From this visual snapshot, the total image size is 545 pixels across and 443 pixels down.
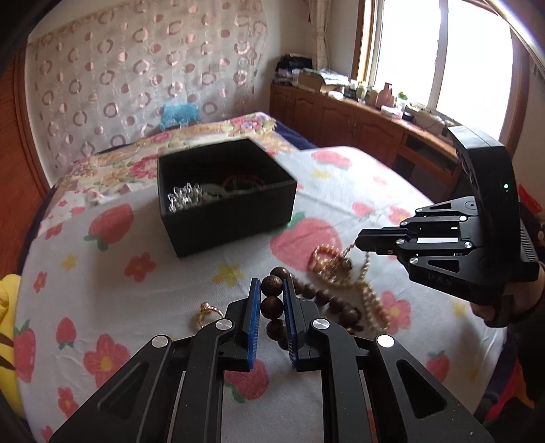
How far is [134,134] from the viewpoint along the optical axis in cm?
148.0

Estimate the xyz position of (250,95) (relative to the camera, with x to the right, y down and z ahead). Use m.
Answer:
(-0.225, -1.388, 1.813)

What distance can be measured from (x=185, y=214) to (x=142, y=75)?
196.5 cm

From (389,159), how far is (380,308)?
4.289 ft

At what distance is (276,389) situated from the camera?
11.7 cm

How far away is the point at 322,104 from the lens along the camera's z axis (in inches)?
56.61

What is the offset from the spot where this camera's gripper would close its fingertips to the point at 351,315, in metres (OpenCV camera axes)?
(0.063, 0.031, 0.018)

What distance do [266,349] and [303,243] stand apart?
0.114 metres

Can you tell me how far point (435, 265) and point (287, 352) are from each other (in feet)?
0.425

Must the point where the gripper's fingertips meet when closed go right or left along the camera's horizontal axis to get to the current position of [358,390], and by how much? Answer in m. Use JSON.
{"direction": "right", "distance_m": 0.026}

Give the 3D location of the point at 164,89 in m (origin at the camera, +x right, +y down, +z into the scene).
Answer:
(-0.972, -1.283, 1.380)

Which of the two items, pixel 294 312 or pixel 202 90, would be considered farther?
pixel 202 90

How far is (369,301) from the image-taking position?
16.9cm

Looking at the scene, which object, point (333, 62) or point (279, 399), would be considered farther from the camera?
point (333, 62)

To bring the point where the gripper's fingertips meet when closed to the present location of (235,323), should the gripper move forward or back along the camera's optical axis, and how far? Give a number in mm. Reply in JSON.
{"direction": "back", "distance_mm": 51}

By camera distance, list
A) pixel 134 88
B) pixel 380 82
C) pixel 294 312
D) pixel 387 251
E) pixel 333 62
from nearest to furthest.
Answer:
pixel 294 312 → pixel 387 251 → pixel 134 88 → pixel 380 82 → pixel 333 62

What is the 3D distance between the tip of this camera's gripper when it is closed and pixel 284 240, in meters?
0.091

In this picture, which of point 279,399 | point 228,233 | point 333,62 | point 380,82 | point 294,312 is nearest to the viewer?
point 294,312

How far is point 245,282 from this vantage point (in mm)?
179

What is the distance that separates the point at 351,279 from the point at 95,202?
73.0 cm

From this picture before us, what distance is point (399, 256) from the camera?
0.154 metres

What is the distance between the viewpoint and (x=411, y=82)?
43.92 inches

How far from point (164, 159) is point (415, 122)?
1653 mm

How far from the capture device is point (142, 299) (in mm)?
155

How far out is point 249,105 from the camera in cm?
188.4

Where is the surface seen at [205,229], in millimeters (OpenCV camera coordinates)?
(-59, -2, 181)

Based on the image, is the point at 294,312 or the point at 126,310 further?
the point at 126,310
